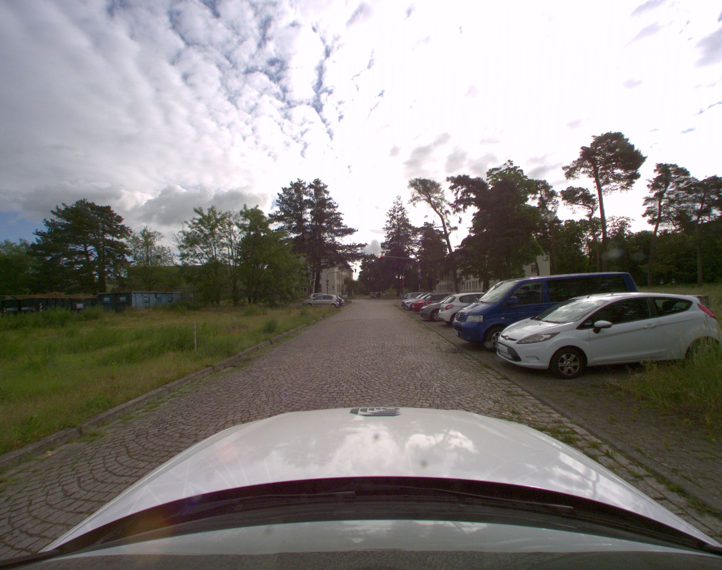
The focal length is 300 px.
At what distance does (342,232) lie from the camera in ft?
173

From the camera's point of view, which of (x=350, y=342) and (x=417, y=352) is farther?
(x=350, y=342)

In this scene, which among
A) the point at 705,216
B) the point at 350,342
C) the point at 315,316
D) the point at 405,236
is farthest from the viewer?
the point at 405,236

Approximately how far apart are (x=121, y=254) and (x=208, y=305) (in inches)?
1670

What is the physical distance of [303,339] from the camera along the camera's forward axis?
422 inches

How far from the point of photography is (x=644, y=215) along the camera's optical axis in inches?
2049

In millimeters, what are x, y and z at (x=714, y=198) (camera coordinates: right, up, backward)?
(50332, 12221, -42008)

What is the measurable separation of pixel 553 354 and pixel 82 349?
11.5 metres

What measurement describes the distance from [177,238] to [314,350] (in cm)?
2719

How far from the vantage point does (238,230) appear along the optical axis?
2874 centimetres

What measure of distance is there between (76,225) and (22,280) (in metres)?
15.3

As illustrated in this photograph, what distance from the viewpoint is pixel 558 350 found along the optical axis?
211 inches

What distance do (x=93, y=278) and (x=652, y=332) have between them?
6588 cm

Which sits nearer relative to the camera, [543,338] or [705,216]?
[543,338]

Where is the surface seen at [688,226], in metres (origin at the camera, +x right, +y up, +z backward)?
(51.16, 8.92, -45.96)

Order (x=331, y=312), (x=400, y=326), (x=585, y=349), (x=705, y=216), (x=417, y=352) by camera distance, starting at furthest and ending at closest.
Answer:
1. (x=705, y=216)
2. (x=331, y=312)
3. (x=400, y=326)
4. (x=417, y=352)
5. (x=585, y=349)

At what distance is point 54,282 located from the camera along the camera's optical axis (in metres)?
51.1

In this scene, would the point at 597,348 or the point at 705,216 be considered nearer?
the point at 597,348

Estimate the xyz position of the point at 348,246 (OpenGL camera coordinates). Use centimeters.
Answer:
(-201, 641, -5239)

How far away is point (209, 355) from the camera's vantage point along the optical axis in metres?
7.59

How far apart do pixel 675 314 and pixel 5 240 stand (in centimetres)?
8779

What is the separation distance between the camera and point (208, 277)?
3081cm

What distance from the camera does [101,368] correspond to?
6.03 m
